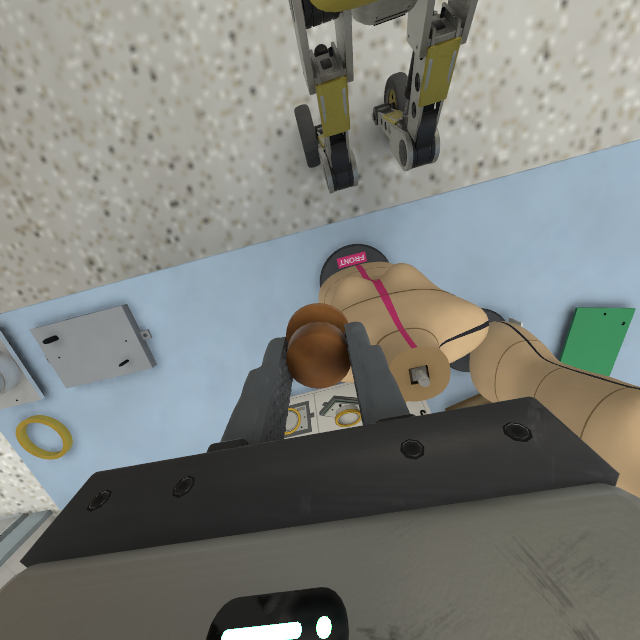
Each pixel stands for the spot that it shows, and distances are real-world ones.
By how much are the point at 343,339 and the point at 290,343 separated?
0.027m

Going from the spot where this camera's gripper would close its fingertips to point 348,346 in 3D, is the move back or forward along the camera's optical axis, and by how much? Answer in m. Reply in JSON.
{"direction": "back", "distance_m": 0.028}

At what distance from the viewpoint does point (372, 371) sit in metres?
0.101

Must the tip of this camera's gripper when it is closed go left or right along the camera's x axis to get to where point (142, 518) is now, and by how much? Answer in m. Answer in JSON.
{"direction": "left", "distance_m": 0.035}

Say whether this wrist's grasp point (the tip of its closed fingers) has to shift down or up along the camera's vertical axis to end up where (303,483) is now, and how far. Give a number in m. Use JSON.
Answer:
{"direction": "down", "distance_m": 0.018}

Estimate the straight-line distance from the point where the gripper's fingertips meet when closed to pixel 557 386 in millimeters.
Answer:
410

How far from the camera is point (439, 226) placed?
1.891 ft

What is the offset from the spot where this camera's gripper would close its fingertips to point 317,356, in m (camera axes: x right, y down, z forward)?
(0.000, 0.003, -0.025)

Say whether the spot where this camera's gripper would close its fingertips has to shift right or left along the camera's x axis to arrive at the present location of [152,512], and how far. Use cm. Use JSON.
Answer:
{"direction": "left", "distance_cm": 3.4}

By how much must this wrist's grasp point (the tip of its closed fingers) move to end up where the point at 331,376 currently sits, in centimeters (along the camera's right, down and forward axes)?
(0.7, 1.4, -2.0)

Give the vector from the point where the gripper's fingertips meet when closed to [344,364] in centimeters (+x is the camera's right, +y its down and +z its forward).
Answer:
(1.3, 0.8, -1.9)

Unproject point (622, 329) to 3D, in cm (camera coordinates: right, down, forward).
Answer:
(71.2, 2.2, 62.1)

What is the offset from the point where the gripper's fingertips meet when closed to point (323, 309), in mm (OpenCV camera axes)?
(3, -20, 2)

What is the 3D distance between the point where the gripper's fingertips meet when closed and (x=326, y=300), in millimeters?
296

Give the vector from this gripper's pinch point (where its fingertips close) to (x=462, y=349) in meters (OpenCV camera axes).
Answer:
(0.139, 0.014, 0.105)

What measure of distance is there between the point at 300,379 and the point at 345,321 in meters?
0.045

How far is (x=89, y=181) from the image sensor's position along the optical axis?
1.215 meters

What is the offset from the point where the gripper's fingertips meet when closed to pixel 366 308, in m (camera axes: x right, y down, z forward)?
(0.048, -0.026, 0.118)

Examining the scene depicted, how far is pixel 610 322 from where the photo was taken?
61.7 centimetres

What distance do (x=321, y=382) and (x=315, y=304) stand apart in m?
0.047
